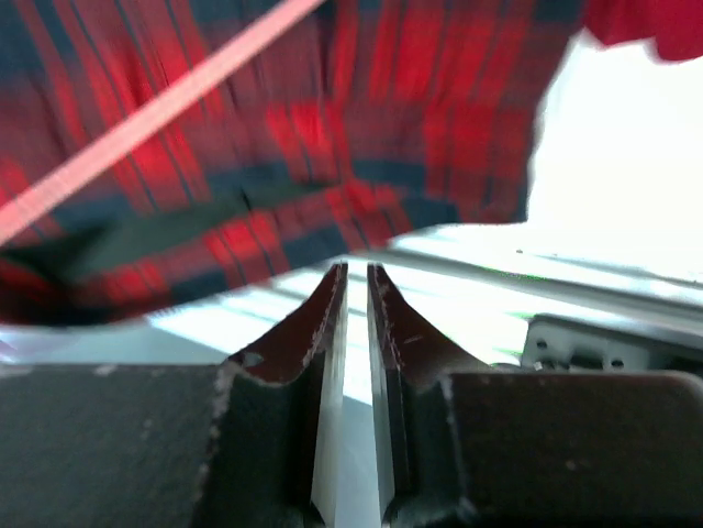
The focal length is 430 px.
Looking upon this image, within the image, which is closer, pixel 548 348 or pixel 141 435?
pixel 141 435

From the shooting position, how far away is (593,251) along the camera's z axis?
246 millimetres

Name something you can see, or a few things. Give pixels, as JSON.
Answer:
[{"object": "skirt", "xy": [364, 121]}]

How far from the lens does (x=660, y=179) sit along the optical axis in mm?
222

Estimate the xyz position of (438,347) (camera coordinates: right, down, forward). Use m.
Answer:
(0.014, 0.017, 0.084)

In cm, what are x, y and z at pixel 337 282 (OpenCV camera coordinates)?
(-0.8, 0.8, 13.1)

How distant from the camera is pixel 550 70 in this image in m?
0.194

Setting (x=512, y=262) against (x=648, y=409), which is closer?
(x=648, y=409)

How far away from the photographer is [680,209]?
22.3 centimetres

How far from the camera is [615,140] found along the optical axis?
225 millimetres

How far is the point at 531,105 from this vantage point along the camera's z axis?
0.207 meters

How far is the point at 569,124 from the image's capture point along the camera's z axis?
9.08 inches

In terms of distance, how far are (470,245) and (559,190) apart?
58 millimetres

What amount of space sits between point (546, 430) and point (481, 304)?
25.7 centimetres

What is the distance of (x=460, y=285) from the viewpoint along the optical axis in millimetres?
282

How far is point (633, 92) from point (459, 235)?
11.2cm

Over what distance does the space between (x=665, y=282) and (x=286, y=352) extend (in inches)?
9.22

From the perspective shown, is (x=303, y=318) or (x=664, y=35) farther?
(x=664, y=35)
